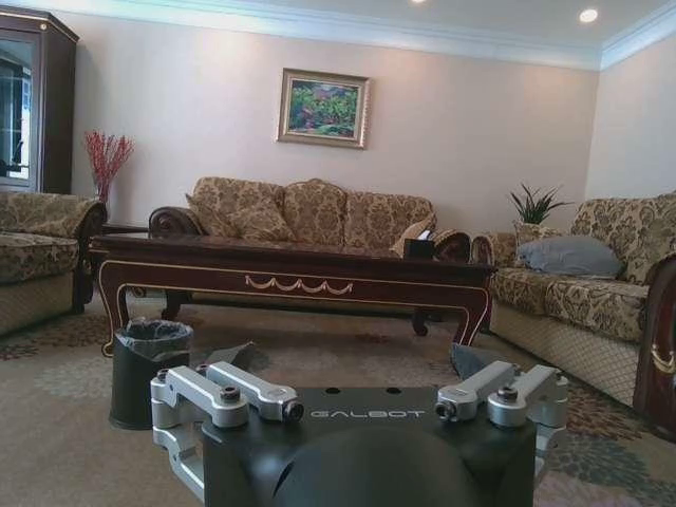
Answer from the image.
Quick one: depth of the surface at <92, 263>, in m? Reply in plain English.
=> 2.43 m from the camera.
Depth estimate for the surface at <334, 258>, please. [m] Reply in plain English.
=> Close to 1.74 m.
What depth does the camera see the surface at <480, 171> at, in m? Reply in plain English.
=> It's 3.89 m away.
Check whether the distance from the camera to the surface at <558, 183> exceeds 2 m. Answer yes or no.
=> yes
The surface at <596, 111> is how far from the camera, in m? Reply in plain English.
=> Depth: 3.92 m.
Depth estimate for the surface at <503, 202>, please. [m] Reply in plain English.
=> Roughly 3.92 m from the viewpoint.
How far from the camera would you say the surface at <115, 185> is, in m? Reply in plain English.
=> Approximately 3.69 m.
